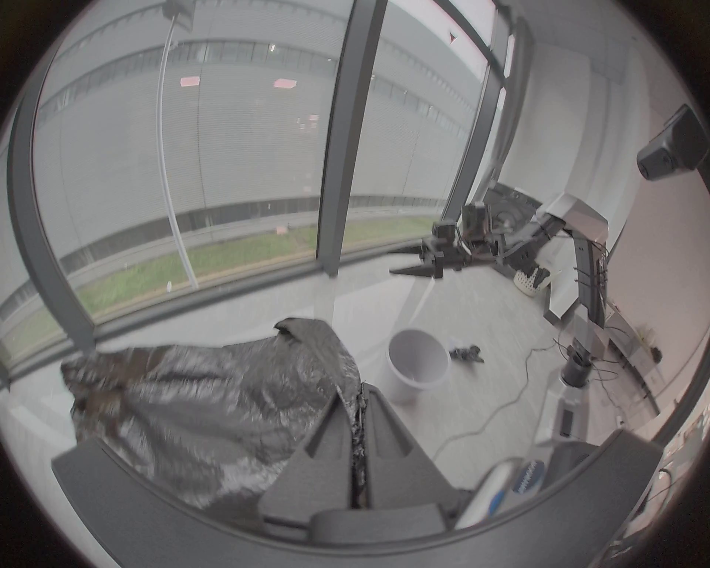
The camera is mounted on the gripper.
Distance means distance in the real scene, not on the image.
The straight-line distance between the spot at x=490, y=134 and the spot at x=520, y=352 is 2.105 metres.
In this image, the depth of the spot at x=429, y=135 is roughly 1.108 metres.
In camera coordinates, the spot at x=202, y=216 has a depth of 0.660 metres.
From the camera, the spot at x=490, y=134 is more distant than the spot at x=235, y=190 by 0.722 metres.
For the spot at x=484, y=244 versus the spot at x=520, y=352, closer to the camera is the spot at x=484, y=244.
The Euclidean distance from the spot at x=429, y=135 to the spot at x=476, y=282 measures 1.240 metres.
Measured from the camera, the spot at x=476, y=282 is 1.501 metres away.
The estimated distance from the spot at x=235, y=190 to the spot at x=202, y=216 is 0.185 metres.
